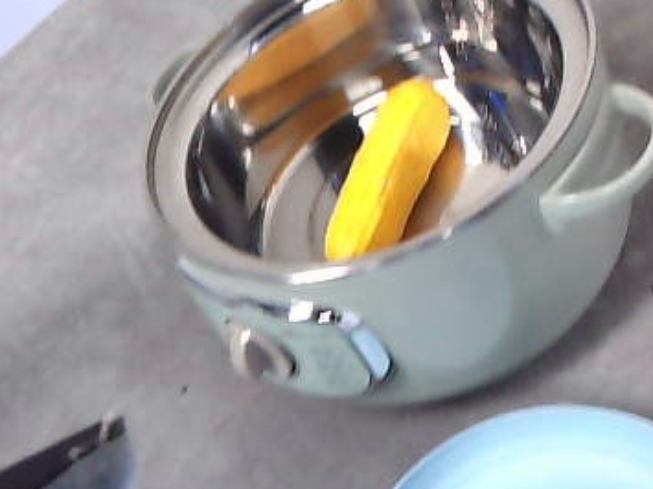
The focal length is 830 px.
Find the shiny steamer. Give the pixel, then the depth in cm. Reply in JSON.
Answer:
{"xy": [429, 309], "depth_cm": 36.2}

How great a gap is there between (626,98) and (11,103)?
630mm

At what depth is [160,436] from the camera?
0.51 metres

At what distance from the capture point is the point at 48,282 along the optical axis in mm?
640

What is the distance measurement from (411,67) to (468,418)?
21.3 cm

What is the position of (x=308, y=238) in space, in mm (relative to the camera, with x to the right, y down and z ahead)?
(-11, -4, 504)

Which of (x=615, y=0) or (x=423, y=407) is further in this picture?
(x=615, y=0)

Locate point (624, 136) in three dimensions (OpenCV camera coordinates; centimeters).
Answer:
(13.5, -4.9, 36.8)

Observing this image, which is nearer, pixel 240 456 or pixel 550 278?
pixel 550 278

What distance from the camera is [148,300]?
58.6 centimetres

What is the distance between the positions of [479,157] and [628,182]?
0.572 ft

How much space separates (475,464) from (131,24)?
596 millimetres

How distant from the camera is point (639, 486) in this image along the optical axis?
36.7cm

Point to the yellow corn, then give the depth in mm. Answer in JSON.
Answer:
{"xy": [387, 171], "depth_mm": 448}

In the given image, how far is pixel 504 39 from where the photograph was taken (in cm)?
45.8

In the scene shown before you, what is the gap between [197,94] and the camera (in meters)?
0.48

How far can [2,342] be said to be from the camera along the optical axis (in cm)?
61.8

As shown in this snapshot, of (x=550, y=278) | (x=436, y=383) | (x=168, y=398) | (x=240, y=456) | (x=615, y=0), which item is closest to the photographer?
(x=550, y=278)

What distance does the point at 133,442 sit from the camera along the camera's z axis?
51.5 centimetres
